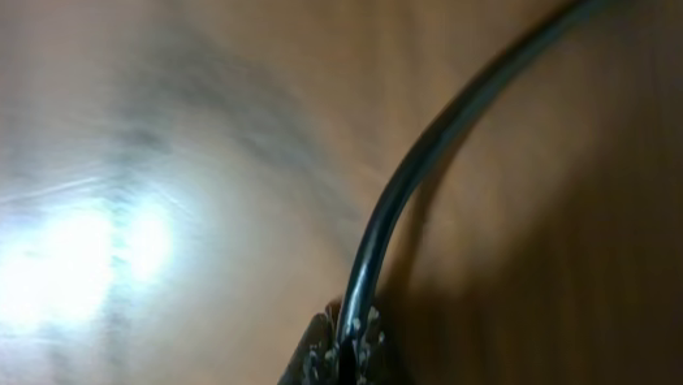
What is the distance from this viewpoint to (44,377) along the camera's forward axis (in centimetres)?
10.1

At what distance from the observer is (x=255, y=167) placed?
94 millimetres

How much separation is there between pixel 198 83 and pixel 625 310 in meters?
0.109

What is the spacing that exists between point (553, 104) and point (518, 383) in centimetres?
6.4

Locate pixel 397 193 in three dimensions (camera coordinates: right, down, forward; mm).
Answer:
(12, 0, 90)

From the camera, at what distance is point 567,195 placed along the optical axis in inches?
3.68

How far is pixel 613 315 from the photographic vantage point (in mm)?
96

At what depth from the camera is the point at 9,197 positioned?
9.6cm

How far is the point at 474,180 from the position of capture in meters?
0.093

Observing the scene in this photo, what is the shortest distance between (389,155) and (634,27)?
57 millimetres

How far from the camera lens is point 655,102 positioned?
91mm

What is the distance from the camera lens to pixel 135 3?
9.0 centimetres

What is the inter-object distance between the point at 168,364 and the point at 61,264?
1.36 inches

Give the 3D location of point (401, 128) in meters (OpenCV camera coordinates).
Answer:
(0.013, -0.014, 0.092)

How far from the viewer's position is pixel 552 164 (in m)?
0.093

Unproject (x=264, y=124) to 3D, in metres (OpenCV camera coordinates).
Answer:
(-0.017, -0.015, 0.093)

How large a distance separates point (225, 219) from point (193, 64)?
0.035m
